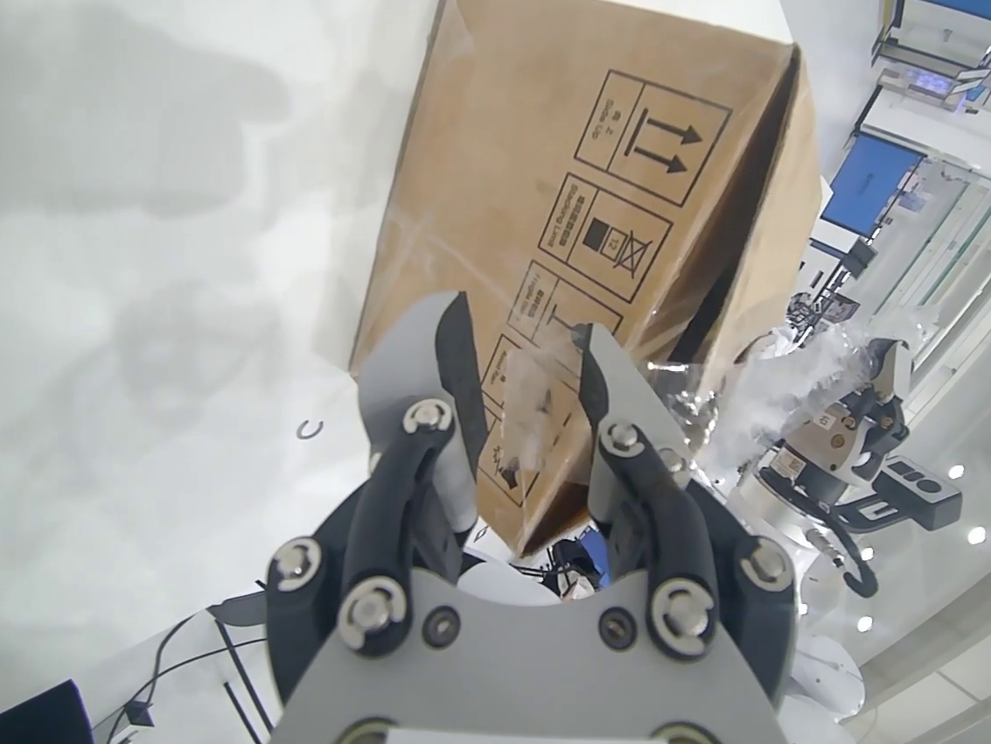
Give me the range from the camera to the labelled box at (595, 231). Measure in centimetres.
16.2 centimetres
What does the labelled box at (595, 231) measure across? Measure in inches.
1.2 inches
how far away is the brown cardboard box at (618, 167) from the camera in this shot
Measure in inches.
6.0 inches
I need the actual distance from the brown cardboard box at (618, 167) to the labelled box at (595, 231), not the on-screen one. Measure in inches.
1.0 inches
